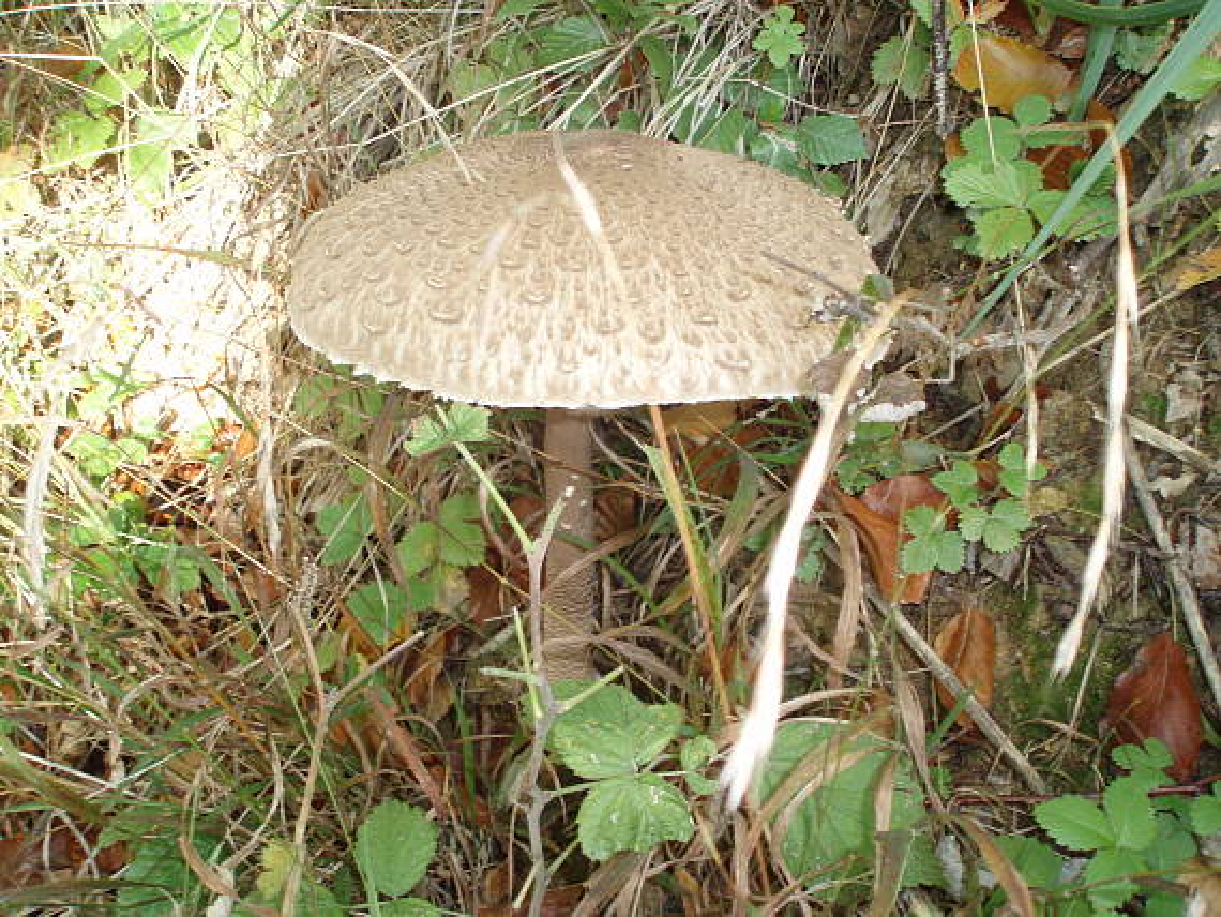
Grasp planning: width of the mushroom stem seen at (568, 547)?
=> 1.6 centimeters
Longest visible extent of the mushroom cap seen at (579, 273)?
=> 19.5 centimeters
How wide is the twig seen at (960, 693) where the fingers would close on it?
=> 0.7 centimeters
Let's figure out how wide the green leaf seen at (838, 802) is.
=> 4.7 centimeters
